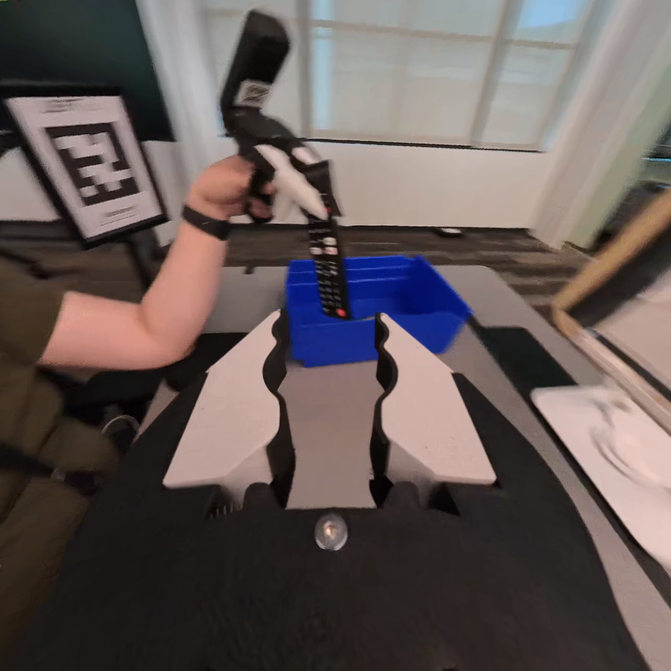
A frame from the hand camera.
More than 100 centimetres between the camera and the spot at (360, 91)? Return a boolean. true
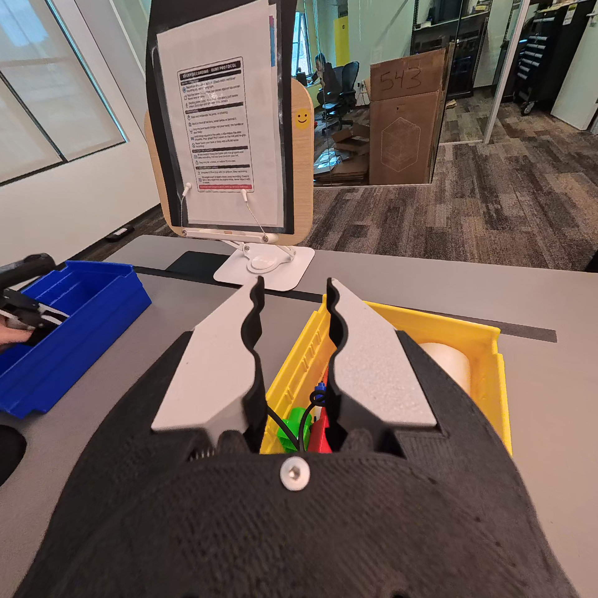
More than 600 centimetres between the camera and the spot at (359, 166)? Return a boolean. false
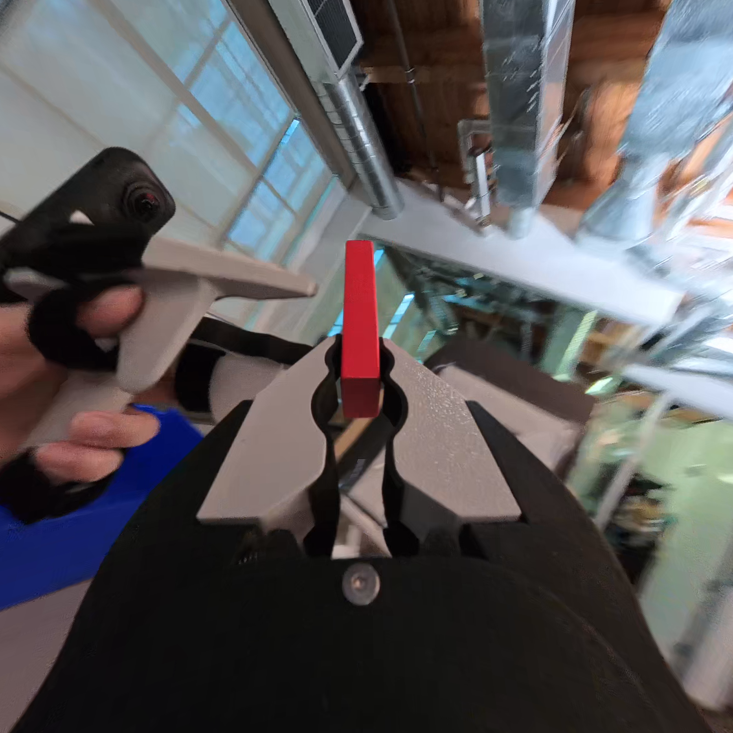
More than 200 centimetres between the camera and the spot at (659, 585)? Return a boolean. true
